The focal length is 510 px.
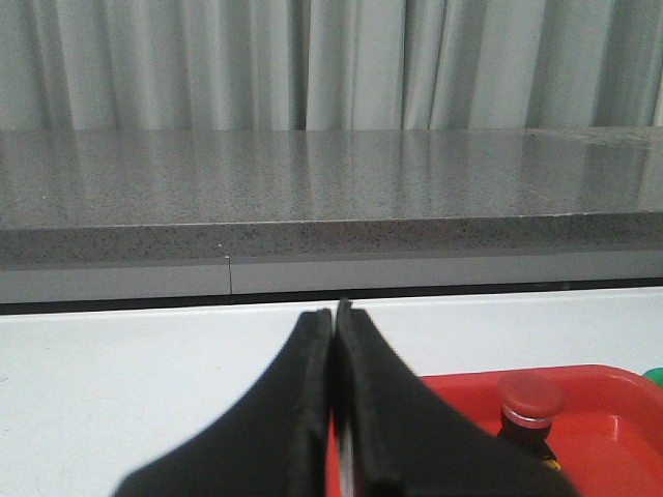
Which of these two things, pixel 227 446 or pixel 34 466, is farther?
pixel 34 466

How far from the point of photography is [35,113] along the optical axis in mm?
1036

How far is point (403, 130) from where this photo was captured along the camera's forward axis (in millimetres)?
1064

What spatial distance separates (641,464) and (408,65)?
83.2cm

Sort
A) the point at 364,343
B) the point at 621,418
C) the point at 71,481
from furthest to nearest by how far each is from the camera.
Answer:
the point at 621,418, the point at 71,481, the point at 364,343

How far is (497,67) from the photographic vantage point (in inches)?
40.95

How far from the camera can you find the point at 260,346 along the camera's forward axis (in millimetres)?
495

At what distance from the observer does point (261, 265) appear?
0.566 meters

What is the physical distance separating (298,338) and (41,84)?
1.132 metres

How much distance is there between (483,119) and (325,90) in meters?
0.338

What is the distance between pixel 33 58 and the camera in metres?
1.007

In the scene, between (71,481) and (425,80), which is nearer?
(71,481)

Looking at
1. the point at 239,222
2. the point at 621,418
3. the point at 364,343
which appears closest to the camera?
the point at 364,343

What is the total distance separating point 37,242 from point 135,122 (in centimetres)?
57.9

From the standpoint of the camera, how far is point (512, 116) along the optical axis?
41.69 inches

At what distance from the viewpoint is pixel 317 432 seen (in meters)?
0.072

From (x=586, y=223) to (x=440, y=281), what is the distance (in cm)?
17.4

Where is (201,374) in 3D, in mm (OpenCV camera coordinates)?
(-116, 132, 452)

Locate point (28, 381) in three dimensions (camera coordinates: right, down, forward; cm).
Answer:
(-26.2, 13.5, 44.2)

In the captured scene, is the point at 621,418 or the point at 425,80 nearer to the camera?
the point at 621,418

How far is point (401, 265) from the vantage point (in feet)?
1.923

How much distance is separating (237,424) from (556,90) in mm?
1131

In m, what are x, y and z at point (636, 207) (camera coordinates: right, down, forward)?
(0.350, -0.021, 0.590)
